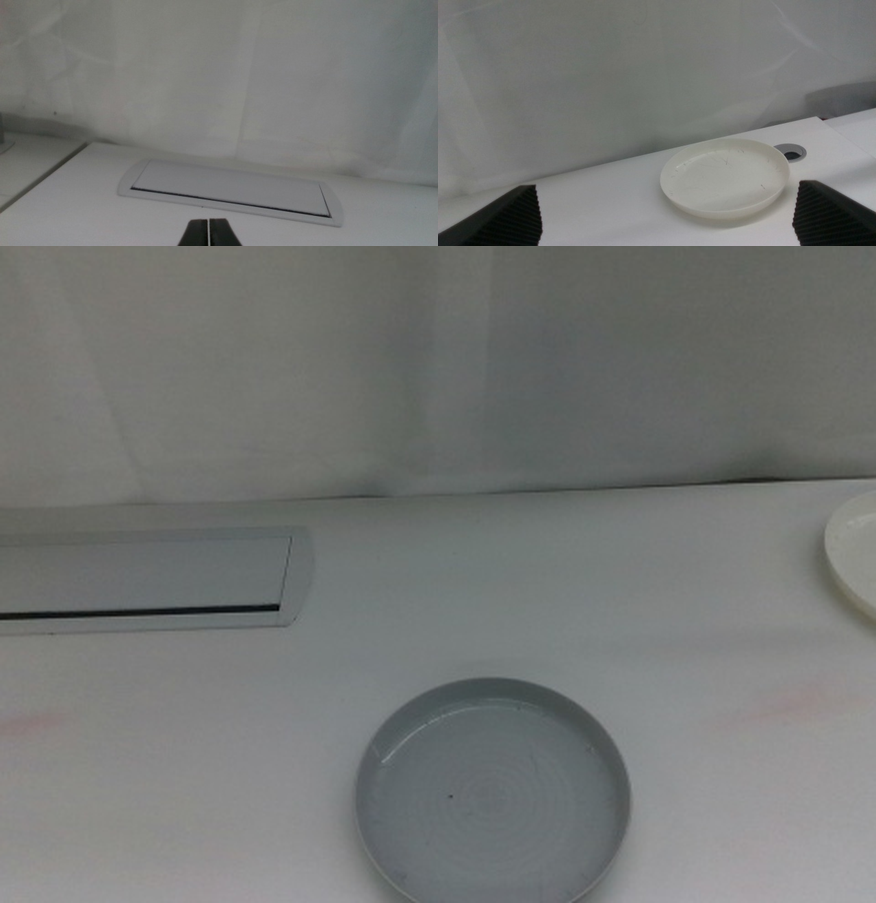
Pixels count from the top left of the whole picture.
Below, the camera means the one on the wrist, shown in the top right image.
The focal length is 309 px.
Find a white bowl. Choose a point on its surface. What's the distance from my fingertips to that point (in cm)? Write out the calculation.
Where the fingertips would meet: pixel (671, 208), depth ~ 11.9 cm
White bowl: pixel (725, 175), depth ~ 45.7 cm
Forward = object depth - fingertip depth = 45.7 - 11.9 = 33.8 cm
Right of the fingertips ~ 10.1 cm
Down from the fingertips ~ 4.4 cm
Straight-line distance = sqrt(forward**2 + right**2 + down**2) = sqrt(33.8**2 + 10.1**2 + 4.4**2) = 35.6 cm
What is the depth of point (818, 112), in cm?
63.3
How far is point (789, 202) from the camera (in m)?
0.385
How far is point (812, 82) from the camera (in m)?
0.605
